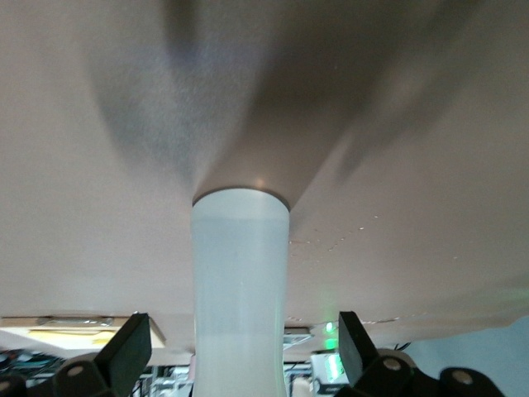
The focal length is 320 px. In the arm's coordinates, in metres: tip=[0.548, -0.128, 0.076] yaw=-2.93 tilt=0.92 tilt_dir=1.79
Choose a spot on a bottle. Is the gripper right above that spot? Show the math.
Bottle: at (240, 281)
Going straight down, the gripper lands at: (247, 183)
Error right in the picture ≈ -0.004 m
Error up in the picture ≈ -0.017 m
Picture right, in the arm's axes = (cos(yaw), sin(yaw)) = (cos(-2.93), sin(-2.93)) = (-0.978, -0.210)
Picture up, in the arm's axes = (-sin(yaw), cos(yaw)) = (0.210, -0.978)
Move = error right × picture right + error up × picture up = -0.004 × (-0.978, -0.210) + (-0.017) × (0.210, -0.978) = (0.000, 0.017) m
Target = tip + move = (0.548, -0.128) + (0.000, 0.017) = (0.548, -0.111) m
Length of the move = √(0.000² + 0.017²) = 0.017 m
Lined up (within 0.02 m)? 0.017 < 0.02, so yes
